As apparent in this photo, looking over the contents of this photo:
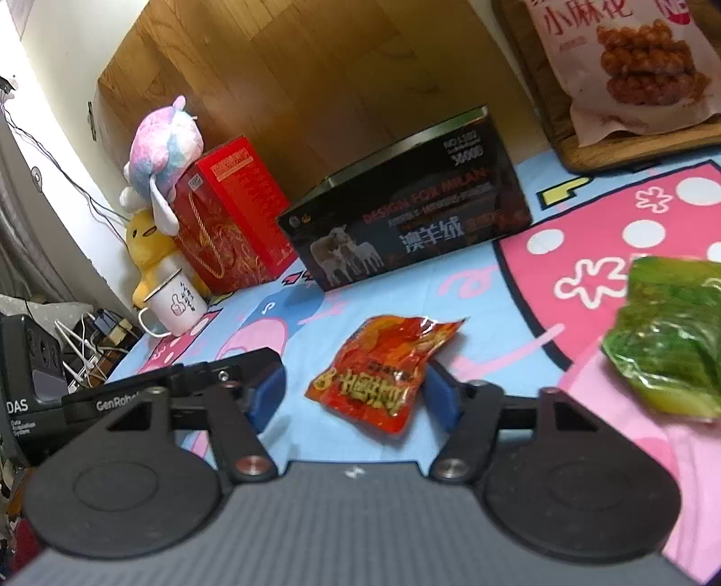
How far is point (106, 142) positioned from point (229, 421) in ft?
2.763

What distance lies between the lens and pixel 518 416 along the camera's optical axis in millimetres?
81

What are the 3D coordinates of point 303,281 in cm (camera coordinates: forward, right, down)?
(38.4, -5.6, -0.7)

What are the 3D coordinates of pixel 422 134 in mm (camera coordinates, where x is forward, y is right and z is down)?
(315, 71, -158)

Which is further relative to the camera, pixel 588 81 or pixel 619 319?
pixel 588 81

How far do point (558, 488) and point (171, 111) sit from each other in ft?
1.965

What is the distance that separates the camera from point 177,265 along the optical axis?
560 mm

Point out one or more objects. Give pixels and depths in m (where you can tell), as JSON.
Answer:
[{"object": "cartoon bedsheet", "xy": [495, 287], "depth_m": 0.190}, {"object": "white mug", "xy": [175, 302], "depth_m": 0.494}, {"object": "red snack packet", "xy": [383, 364], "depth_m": 0.169}, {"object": "open black box", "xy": [404, 216], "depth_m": 0.250}, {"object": "green snack packet", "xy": [666, 343]}]

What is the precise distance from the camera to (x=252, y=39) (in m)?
0.362

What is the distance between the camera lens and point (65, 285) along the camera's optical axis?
834mm

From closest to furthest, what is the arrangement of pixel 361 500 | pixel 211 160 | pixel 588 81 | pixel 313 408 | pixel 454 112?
pixel 361 500 → pixel 313 408 → pixel 588 81 → pixel 454 112 → pixel 211 160

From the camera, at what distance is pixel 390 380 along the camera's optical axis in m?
0.160

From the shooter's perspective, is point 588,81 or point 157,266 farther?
point 157,266

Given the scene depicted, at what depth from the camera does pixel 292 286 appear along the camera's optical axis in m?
0.393

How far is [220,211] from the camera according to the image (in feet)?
1.384

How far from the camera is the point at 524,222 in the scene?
21.9 cm

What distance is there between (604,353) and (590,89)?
0.924 ft

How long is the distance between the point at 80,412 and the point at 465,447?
0.527ft
